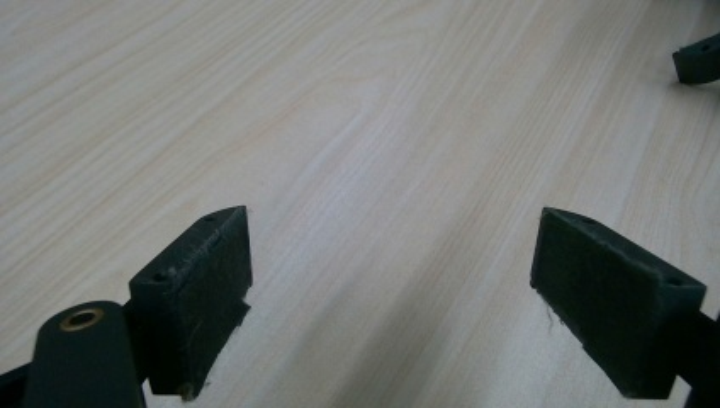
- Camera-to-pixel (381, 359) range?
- 0.130m
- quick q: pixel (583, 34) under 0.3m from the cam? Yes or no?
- yes
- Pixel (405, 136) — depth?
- 0.176m
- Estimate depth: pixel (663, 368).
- 0.066m
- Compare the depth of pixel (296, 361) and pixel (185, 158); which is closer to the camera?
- pixel (296, 361)
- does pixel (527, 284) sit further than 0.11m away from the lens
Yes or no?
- yes
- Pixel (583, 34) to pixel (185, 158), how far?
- 0.230m
